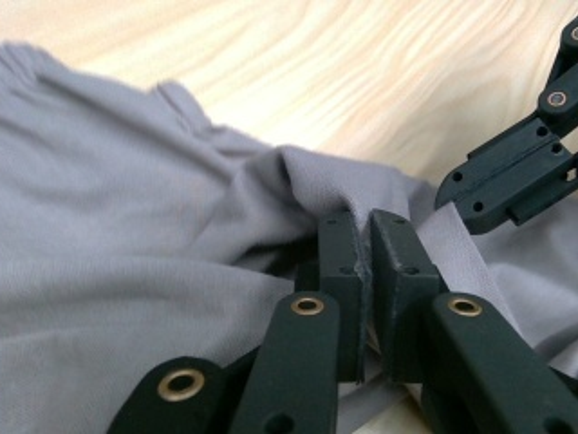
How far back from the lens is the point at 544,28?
27.8 cm.

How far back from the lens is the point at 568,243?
16.8 cm.

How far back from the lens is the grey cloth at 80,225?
14.2 cm.

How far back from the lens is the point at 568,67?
12.2 cm.

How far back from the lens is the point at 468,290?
9.1 cm.

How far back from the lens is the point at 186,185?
16.2 cm.

